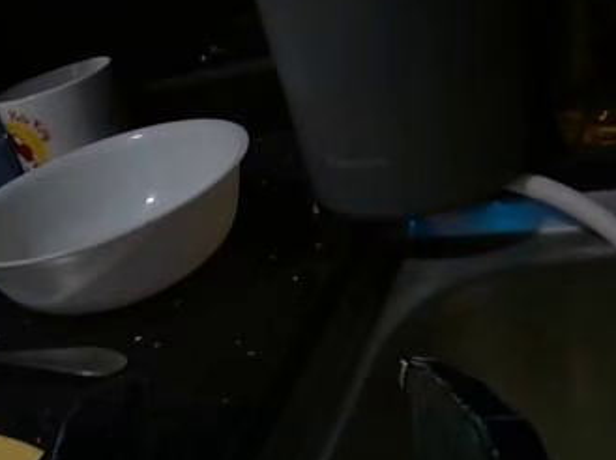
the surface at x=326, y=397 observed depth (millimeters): 300
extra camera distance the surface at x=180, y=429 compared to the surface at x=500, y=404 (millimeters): 173
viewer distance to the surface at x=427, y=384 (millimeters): 102
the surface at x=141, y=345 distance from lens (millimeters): 323
